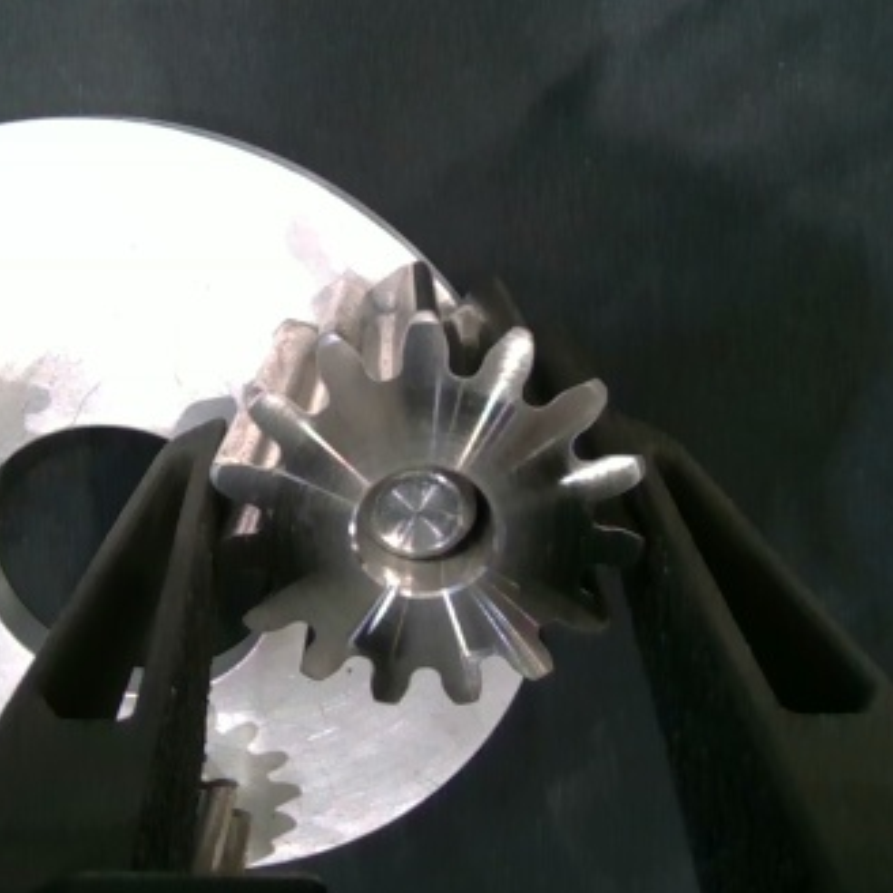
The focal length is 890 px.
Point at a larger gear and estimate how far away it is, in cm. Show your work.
Position in the image: (428, 515)
Opposite edges: (261, 395), (593, 624)
Apparent span = sqrt((593 - 261)**2 + (624 - 395)**2) = 403 px
True span ~ 4.6 cm
Distance from the camera = focal length * true span / apparent span = 890 * 4.6 / 403 = 10.2 cm
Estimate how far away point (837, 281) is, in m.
0.121
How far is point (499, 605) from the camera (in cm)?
10.1
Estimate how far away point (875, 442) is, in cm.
13.0
